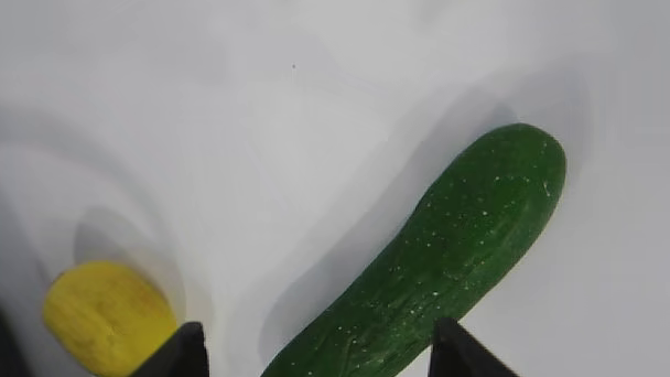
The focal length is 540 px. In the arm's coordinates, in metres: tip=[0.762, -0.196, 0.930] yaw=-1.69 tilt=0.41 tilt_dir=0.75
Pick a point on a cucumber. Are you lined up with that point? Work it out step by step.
Cucumber: pixel (428, 277)
Where the gripper would land: (391, 267)
Gap right in the image ≈ 0.015 m
Gap up in the image ≈ -0.002 m
Image right, in the arm's axes = (cos(yaw), sin(yaw)) = (cos(-1.69), sin(-1.69)) = (-0.119, -0.993)
Image up, in the arm's axes = (-sin(yaw), cos(yaw)) = (0.993, -0.119)
Move = gap right * image right + gap up * image up = 0.015 * (-0.119, -0.993) + (-0.002) * (0.993, -0.119) = (-0.004, -0.015) m
New position = tip + move = (0.762, -0.196) + (-0.004, -0.015) = (0.758, -0.211) m
Distance to move = sqrt((-0.004)^2 + (-0.015)^2) = 0.016 m
Lined up (within 0.02 m)? 0.016 < 0.02, so yes
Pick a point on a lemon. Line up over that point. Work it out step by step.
Lemon: pixel (109, 320)
Where the gripper would land: (391, 267)
Gap right in the image ≈ -0.136 m
Gap up in the image ≈ -0.034 m
Image right, in the arm's axes = (cos(yaw), sin(yaw)) = (cos(-1.69), sin(-1.69)) = (-0.119, -0.993)
Image up, in the arm's axes = (-sin(yaw), cos(yaw)) = (0.993, -0.119)
Move = gap right * image right + gap up * image up = -0.136 * (-0.119, -0.993) + (-0.034) * (0.993, -0.119) = (-0.018, 0.139) m
New position = tip + move = (0.762, -0.196) + (-0.018, 0.139) = (0.744, -0.057) m
Distance to move = sqrt((-0.018)^2 + 0.139^2) = 0.140 m
Lined up to begin with (within 0.02 m)? 0.140 >= 0.02, so no
